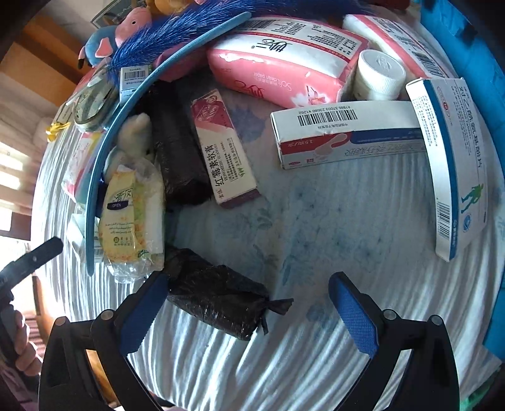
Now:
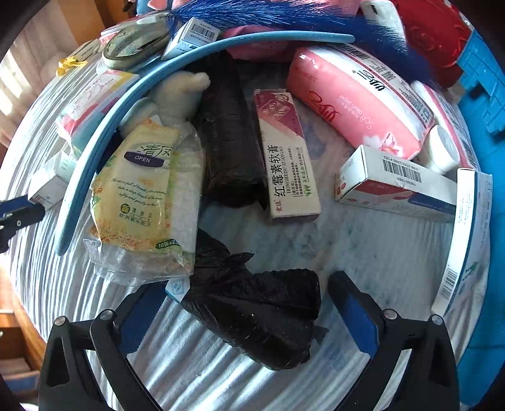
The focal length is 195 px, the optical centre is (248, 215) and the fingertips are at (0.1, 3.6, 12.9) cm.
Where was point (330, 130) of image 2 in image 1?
[269, 104]
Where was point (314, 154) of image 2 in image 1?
[255, 134]
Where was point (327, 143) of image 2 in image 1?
[266, 119]
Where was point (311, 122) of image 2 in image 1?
[249, 106]
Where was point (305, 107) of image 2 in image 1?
[242, 95]
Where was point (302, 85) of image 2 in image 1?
[227, 79]
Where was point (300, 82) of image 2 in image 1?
[224, 77]
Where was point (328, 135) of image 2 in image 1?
[267, 110]
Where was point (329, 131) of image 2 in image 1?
[268, 107]
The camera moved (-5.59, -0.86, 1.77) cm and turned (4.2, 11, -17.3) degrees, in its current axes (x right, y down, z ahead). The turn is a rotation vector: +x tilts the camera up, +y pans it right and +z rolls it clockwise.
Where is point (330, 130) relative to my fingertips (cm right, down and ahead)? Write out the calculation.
Same point in image 1: (269, 104)
Lens distortion: too large to triangulate
Estimated depth ≈ 14.4 cm
Right of the camera ≈ 7.0 cm
Down from the camera ≈ -7.2 cm
Offset = (right, down, depth) - fingertips = (7.0, -7.2, 14.4) - (0.1, 3.6, 12.9) = (6.9, -10.8, 1.5) cm
Between the fingers? no
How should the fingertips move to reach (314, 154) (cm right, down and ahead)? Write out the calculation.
Same point in image 1: (255, 134)
Lens distortion: small
Without the rotation = (255, 134) rotated by (-4.2, -11, 17.3) degrees = (239, 150)
Disparity in x = 239 - 314 = -75 px
Pixels from centre = 239 - 248 = -9 px
Depth = (focal length × move right - pixels from centre × move ahead) / disparity = (195 × (-5.59) - (-9) × 1.77) / (-75) = (-1090.05 - (-15.93)) / (-75) = -1074.12 / (-75) = 14.3 cm
Right of the camera ≈ 5.3 cm
Down from the camera ≈ -4.8 cm
Offset = (right, down, depth) - fingertips = (5.3, -4.8, 14.3) - (0.1, 3.6, 12.9) = (5.2, -8.4, 1.4) cm
Between the fingers? no
